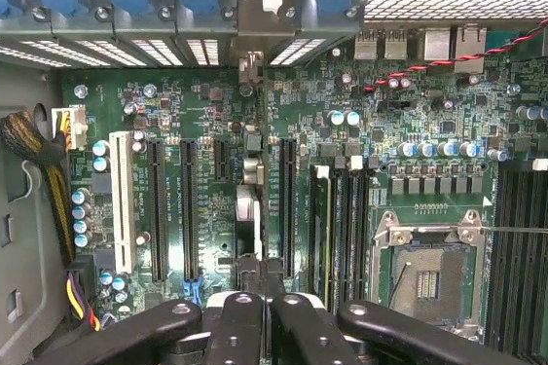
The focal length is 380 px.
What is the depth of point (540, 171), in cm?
24.6
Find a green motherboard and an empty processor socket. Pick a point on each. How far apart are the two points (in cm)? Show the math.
Green motherboard: pixel (394, 114), depth ≈ 24.1 cm
Empty processor socket: pixel (426, 278), depth ≈ 25.4 cm
Difference in the image plane ≈ 11.2 cm
Depth difference = 25.4 - 24.1 = 1.3 cm
Distance = √(difference in the image plane² + depth difference²) = √(11.2² + 1.3²) = 11.3 cm
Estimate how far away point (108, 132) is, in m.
0.236
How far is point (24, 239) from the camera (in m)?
0.199
